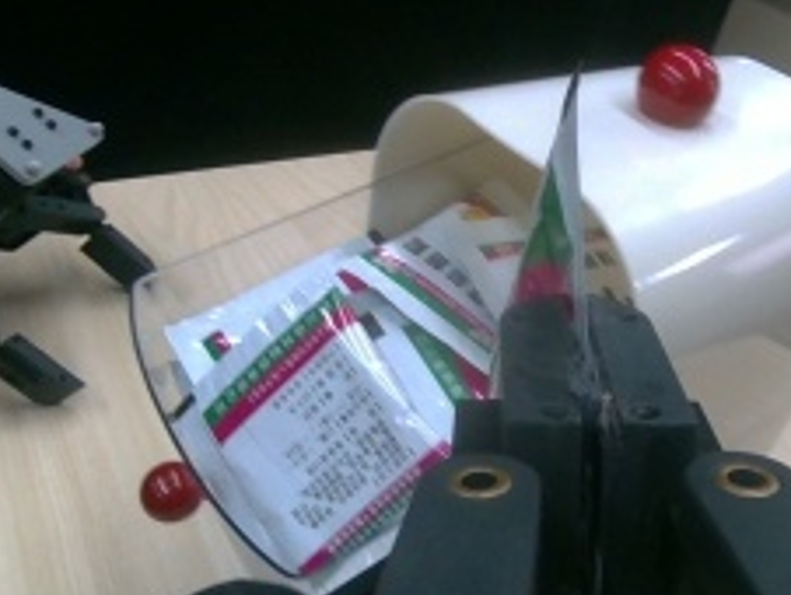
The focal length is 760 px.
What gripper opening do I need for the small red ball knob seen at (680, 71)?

2.4 centimeters

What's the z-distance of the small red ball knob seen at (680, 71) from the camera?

23.2 centimeters

